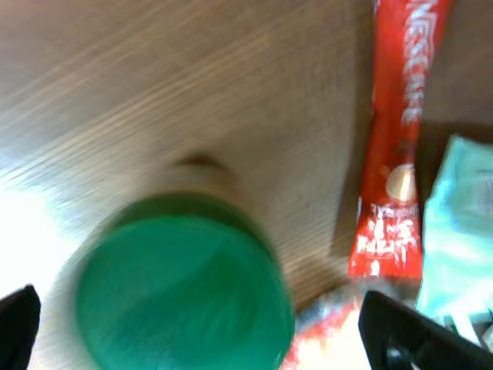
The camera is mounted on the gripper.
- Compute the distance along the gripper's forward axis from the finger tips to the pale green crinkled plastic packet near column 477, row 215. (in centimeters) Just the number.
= 5.1
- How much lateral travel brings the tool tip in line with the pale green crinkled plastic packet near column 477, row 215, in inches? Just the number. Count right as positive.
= 4.6
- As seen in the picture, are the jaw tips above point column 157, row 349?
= yes
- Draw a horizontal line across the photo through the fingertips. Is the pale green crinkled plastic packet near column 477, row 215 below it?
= no
